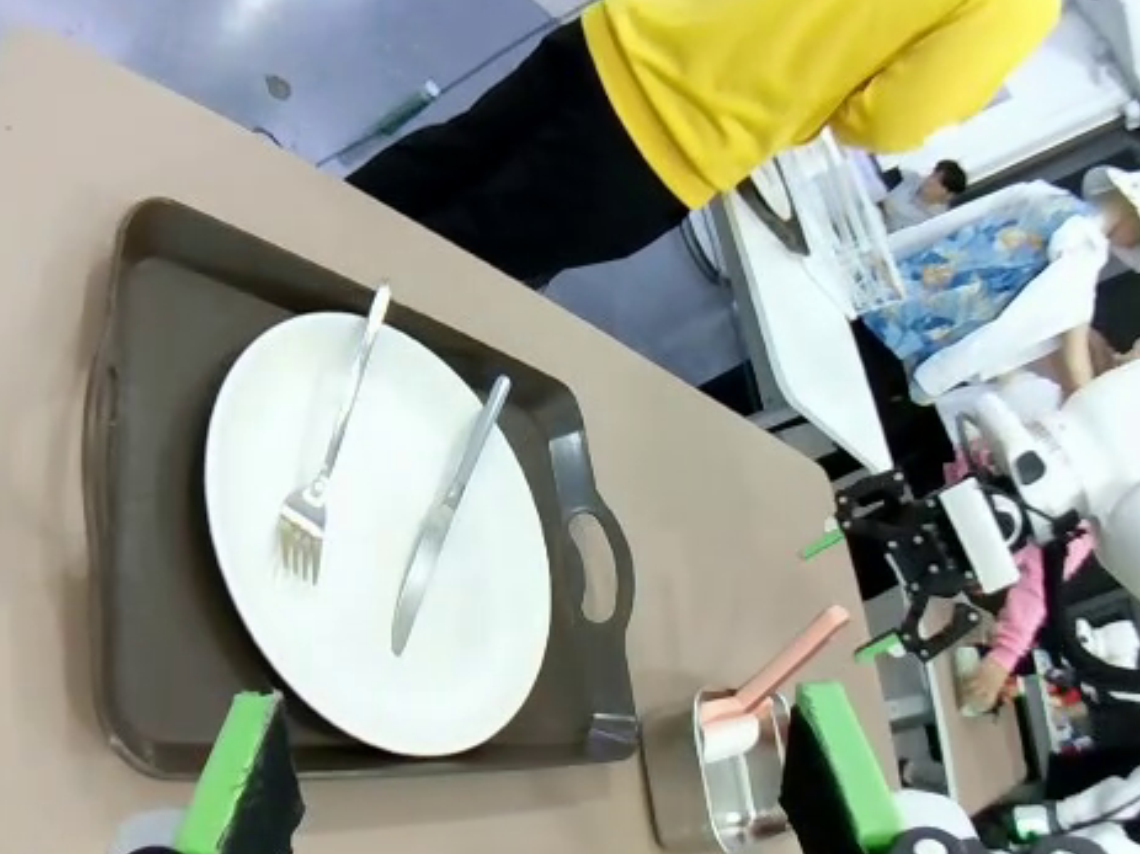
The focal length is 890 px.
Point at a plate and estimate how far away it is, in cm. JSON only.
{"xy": [439, 697], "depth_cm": 47.6}
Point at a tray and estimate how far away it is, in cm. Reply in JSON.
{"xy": [198, 289], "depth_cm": 45.7}
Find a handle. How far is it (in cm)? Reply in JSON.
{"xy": [385, 291], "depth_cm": 52.1}
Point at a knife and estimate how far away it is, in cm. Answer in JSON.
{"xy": [434, 530], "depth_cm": 52.3}
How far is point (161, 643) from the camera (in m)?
0.371
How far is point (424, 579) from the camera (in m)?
0.501
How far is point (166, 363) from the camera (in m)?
0.425
